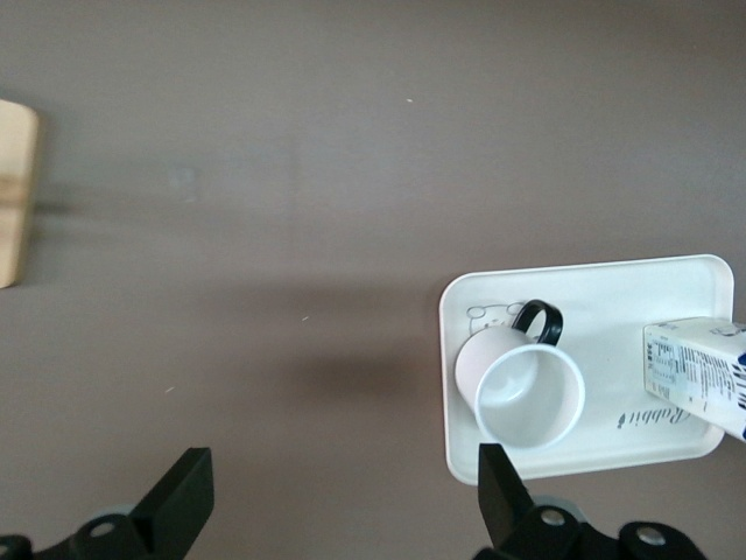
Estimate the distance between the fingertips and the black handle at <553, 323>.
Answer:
28.1 cm
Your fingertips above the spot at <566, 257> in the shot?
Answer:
no
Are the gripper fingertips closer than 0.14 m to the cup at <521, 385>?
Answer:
no
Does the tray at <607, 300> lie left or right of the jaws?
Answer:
right
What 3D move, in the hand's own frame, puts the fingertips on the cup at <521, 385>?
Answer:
15.7 cm to the right; 6.5 cm down; 28.8 cm forward
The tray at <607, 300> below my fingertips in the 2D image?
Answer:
no
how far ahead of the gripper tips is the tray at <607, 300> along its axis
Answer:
29.2 cm
